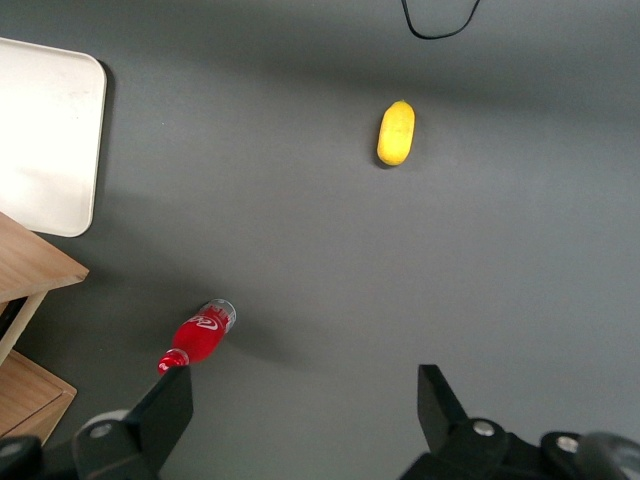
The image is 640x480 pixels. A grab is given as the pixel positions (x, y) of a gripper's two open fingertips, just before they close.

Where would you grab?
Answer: [[372, 130], [415, 138]]

